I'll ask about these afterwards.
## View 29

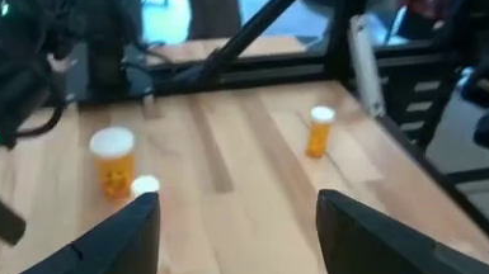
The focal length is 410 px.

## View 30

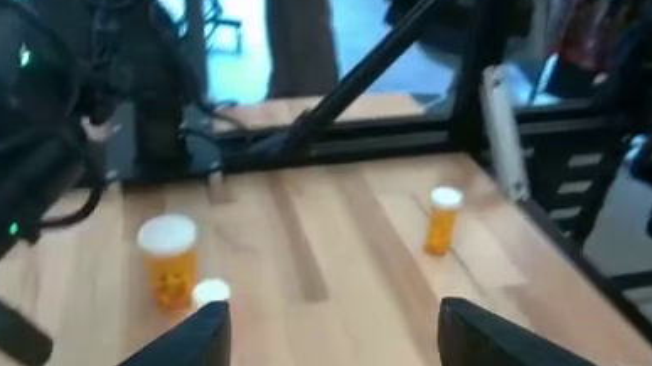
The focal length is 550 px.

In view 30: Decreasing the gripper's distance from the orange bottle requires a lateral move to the left.
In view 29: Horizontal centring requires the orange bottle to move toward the right.
